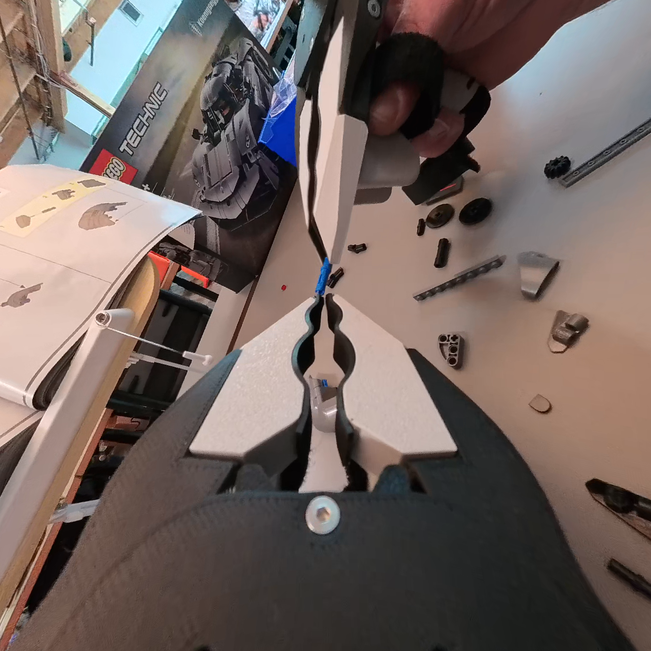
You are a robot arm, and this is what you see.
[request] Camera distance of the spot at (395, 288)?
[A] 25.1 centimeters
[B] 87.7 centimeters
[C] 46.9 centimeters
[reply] A
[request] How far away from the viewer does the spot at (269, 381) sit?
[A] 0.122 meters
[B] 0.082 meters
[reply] B
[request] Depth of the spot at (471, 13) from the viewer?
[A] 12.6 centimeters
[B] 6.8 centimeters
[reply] A
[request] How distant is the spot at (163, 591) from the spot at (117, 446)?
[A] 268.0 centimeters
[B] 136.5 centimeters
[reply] A
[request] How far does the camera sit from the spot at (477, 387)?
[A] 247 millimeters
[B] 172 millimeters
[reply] B
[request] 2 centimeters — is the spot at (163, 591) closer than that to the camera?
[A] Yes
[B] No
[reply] B
